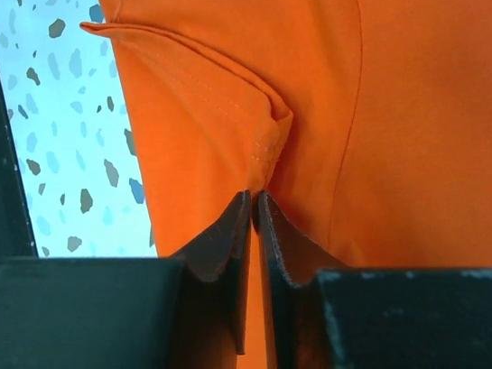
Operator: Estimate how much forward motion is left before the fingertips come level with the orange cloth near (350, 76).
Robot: 39 mm
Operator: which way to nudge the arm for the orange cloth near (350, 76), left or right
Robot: right
